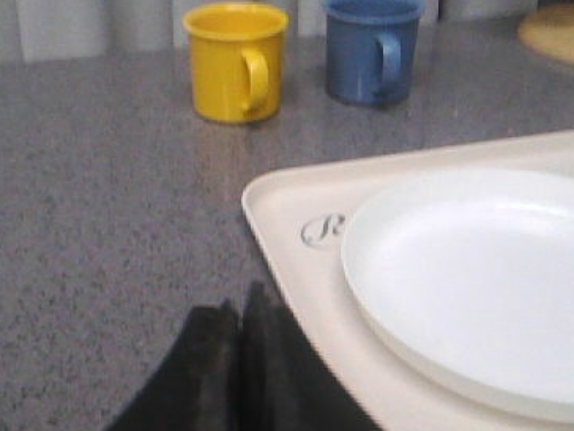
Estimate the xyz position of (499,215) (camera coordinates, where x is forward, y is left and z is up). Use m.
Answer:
(0.455, -0.122, 0.000)

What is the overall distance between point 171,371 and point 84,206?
0.385 meters

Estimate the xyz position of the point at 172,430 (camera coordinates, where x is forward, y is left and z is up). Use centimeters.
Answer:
(8.3, 1.2, -2.3)

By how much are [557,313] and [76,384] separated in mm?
227

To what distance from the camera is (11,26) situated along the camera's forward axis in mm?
683

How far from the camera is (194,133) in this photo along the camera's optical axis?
22.10 inches

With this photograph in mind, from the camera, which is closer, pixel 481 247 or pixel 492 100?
pixel 481 247

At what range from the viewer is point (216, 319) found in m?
0.116

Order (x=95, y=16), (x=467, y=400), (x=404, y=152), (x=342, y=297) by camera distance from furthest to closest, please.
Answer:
(x=95, y=16)
(x=404, y=152)
(x=342, y=297)
(x=467, y=400)

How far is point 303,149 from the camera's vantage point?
21.27 inches

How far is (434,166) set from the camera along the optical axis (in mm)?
506

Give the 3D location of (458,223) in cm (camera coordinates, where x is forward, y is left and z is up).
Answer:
(45.1, -9.8, -0.4)

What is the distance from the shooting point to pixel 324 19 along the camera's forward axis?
744mm

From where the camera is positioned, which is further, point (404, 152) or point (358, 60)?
point (358, 60)

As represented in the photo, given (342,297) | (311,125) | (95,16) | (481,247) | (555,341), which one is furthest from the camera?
(95,16)

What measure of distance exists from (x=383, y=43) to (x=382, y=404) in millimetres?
315

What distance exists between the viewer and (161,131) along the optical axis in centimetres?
56.4

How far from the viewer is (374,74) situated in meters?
0.590

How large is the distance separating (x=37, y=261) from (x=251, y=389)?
1.107 ft

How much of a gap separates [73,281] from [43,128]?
20.4cm

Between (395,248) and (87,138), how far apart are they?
0.249m

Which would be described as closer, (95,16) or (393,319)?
(393,319)

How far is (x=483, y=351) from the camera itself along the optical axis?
14.13 inches
